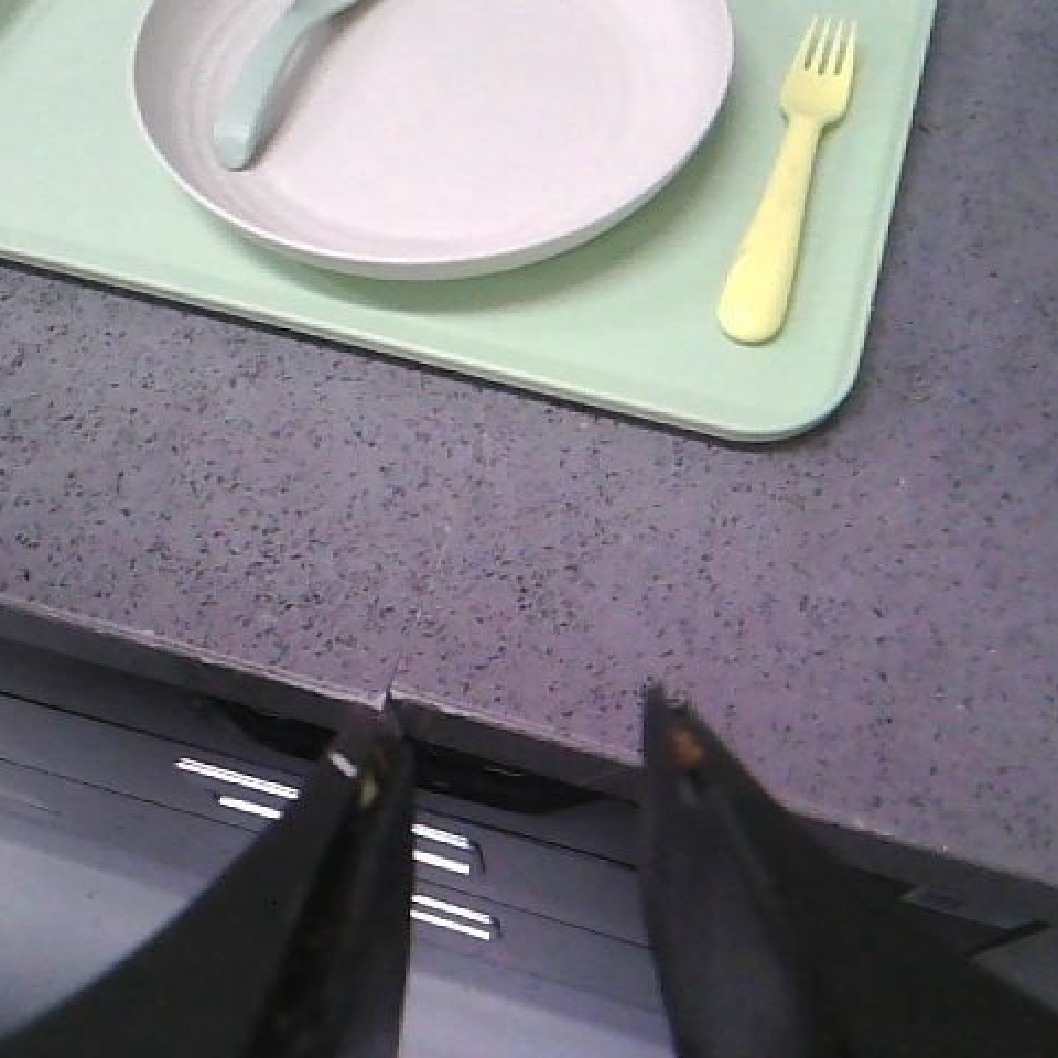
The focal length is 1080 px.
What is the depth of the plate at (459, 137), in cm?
38.2
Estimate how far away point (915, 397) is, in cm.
36.0
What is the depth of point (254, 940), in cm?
7.4
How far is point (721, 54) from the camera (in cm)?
40.1
